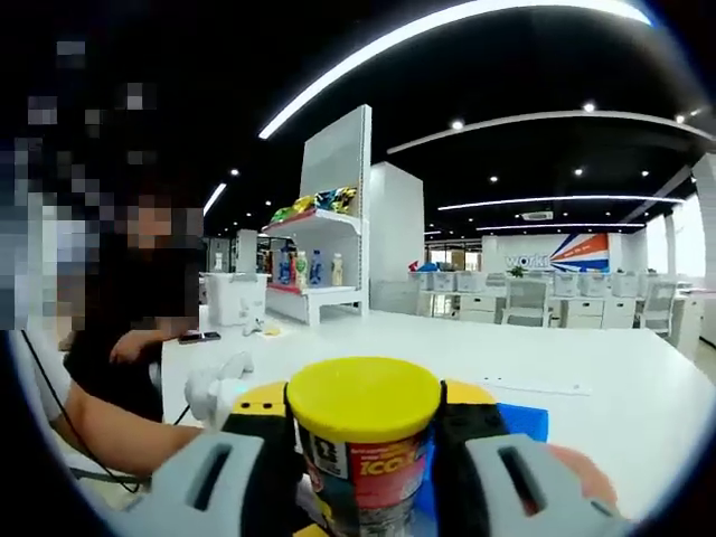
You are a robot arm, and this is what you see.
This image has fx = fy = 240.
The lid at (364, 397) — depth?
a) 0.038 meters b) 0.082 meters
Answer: b
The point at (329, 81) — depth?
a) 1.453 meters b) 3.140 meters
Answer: a
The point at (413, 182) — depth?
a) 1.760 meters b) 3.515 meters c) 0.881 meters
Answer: b
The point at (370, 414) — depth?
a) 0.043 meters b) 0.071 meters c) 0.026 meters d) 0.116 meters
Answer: b
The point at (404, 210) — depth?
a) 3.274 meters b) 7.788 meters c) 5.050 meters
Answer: a
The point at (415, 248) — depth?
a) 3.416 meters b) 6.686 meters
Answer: a
